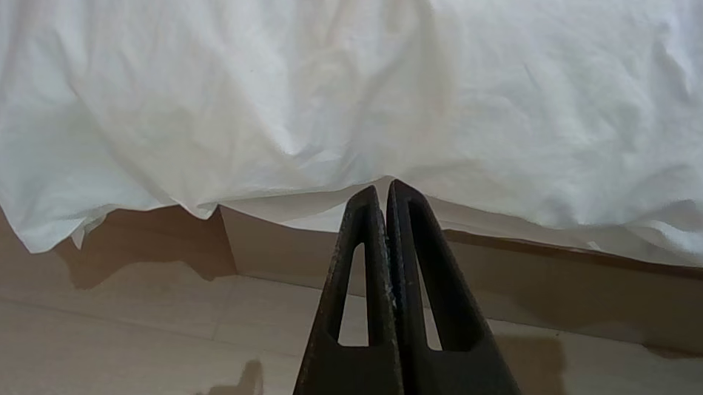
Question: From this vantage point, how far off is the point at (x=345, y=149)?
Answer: Depth: 42.3 centimeters.

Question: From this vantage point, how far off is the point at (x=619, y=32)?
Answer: Depth: 35.7 centimeters.

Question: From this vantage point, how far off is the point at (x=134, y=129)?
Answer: Depth: 43.1 centimeters.

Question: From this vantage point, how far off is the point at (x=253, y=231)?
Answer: Depth: 75.0 centimeters.

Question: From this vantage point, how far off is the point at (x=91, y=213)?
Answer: Depth: 55.9 centimeters.

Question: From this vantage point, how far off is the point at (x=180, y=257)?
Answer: Depth: 88.0 centimeters.

